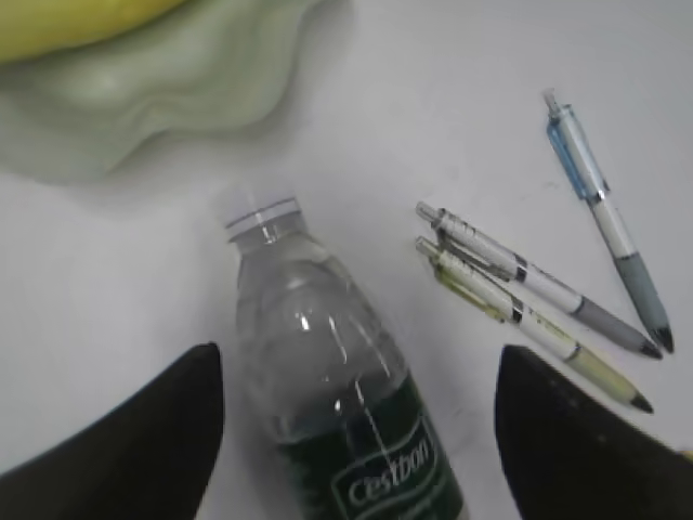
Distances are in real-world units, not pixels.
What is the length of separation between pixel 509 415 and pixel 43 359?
19.7 centimetres

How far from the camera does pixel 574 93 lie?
0.28m

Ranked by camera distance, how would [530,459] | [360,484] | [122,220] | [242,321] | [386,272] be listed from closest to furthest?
[530,459] < [360,484] < [242,321] < [122,220] < [386,272]

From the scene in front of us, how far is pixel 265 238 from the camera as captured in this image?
0.698ft

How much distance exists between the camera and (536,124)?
27.9 cm

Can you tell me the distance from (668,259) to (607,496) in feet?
0.84

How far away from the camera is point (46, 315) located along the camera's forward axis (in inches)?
8.92

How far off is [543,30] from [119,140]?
21.9 cm

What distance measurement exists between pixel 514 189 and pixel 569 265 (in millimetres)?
49

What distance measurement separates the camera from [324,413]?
0.20 metres

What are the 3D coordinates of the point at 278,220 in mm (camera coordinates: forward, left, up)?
(212, 27, 8)

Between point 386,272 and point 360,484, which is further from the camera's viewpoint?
point 386,272

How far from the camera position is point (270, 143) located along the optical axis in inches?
9.92

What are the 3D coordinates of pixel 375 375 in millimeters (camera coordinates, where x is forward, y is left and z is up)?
(203, -11, -51)

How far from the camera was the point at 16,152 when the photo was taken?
22.7cm

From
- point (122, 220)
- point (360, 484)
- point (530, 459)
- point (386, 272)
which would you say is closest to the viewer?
point (530, 459)

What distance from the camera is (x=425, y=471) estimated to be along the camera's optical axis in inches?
7.88

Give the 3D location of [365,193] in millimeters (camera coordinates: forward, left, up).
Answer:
(259, -9, 23)

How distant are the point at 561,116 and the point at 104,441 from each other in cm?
26.5

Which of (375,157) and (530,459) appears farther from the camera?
(375,157)

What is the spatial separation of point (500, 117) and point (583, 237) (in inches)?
2.98

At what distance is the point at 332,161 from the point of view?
257 millimetres

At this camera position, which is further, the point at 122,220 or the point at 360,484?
the point at 122,220
